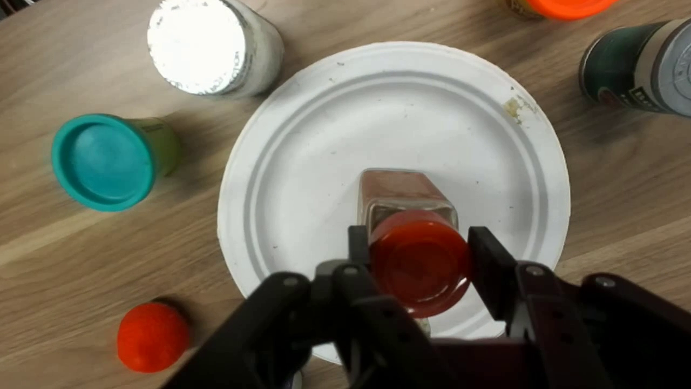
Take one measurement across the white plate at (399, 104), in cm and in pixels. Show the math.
Actual size ≈ 20.1 cm
Edge pixels: (223, 178), (560, 147)
Apparent size = sqrt((560 - 223)^2 + (178 - 147)^2) = 338 px
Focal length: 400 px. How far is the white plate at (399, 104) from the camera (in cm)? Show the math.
Distance from the camera = focal length * actual size / apparent size = 400 * 20.1 / 338 = 23.8 cm
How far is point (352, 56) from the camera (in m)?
0.215
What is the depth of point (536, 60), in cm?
23.8
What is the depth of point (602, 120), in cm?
24.8
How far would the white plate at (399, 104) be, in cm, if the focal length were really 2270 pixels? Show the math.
Distance from the camera = focal length * actual size / apparent size = 2270 * 20.1 / 338 = 135.0 cm
